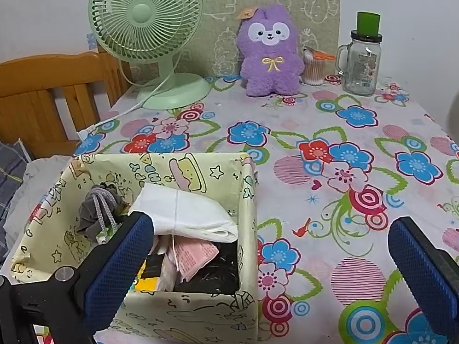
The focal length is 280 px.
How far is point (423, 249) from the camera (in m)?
0.08
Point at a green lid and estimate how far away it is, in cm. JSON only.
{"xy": [367, 26], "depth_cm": 56.2}
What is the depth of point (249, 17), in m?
0.62
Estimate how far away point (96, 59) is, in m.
0.64
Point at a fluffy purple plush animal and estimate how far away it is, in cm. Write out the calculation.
Position in the image: (272, 66)
Opposite edges: (242, 54), (297, 47)
Apparent span = √((297 − 242)² + (54 − 47)²) = 55 px
Actual span ≈ 12.3 cm
Distance from the camera = focal length × actual span ÷ apparent span = 280 × 12.3 ÷ 55 = 62.6 cm
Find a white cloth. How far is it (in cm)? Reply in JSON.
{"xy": [175, 211], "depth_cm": 22.7}
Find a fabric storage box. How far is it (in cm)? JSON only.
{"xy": [52, 242], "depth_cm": 19.0}
